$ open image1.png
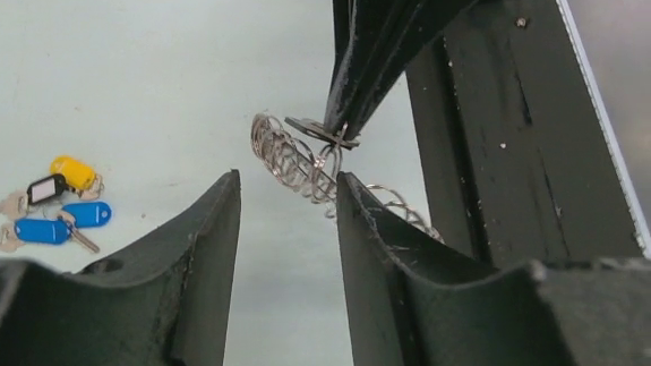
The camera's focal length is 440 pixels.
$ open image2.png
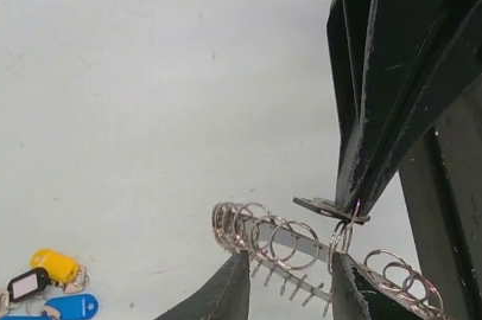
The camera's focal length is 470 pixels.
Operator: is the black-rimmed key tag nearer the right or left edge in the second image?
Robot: left
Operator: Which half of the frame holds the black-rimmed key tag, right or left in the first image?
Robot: left
